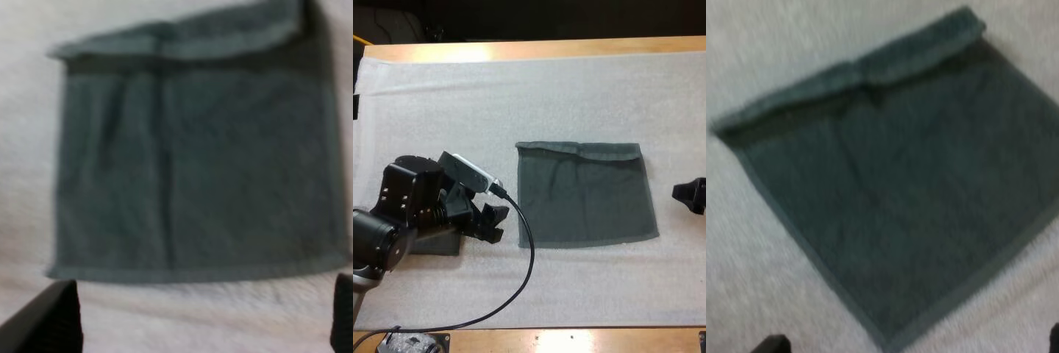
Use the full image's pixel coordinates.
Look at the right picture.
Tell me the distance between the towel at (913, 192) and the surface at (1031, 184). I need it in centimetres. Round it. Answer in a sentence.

The Euclidean distance from the towel at (913, 192) to the surface at (1031, 184) measures 10 centimeters.

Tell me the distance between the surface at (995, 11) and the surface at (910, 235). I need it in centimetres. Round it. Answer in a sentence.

The Euclidean distance from the surface at (995, 11) to the surface at (910, 235) measures 24 centimeters.

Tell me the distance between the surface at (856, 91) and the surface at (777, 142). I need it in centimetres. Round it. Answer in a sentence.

The Euclidean distance from the surface at (856, 91) to the surface at (777, 142) measures 8 centimeters.

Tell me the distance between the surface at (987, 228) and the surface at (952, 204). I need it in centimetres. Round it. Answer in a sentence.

The Euclidean distance from the surface at (987, 228) to the surface at (952, 204) measures 3 centimeters.

